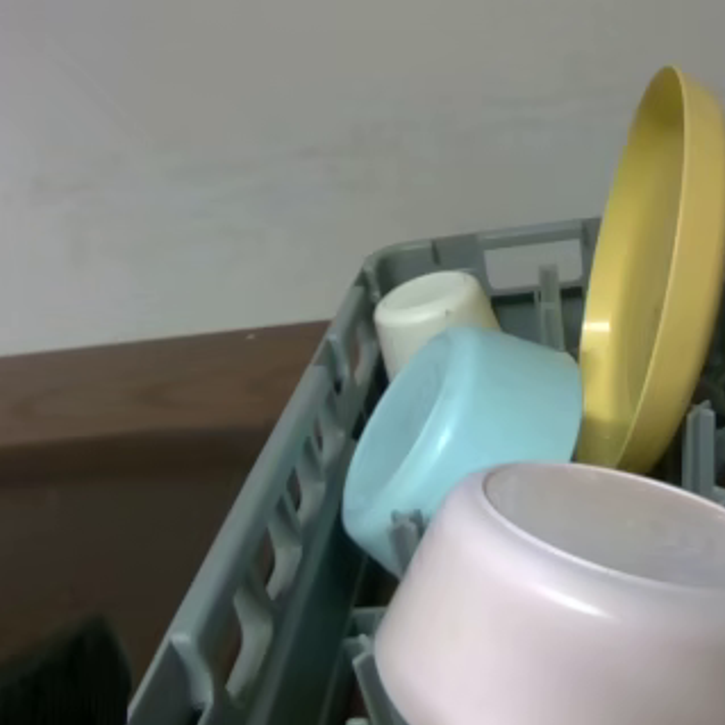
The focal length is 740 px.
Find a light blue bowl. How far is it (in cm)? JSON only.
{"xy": [478, 410], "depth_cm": 26.0}
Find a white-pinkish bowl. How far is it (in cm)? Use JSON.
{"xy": [601, 639], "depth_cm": 15.2}
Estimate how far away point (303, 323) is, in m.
0.65
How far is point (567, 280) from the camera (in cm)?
46.3
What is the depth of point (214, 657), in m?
0.21
